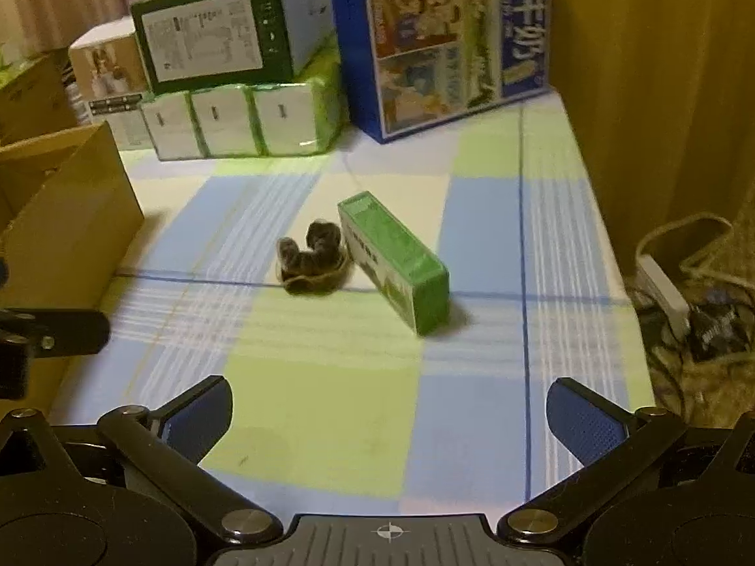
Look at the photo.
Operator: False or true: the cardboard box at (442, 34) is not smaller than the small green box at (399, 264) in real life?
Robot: true
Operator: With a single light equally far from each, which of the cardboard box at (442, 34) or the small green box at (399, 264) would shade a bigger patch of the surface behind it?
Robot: the cardboard box
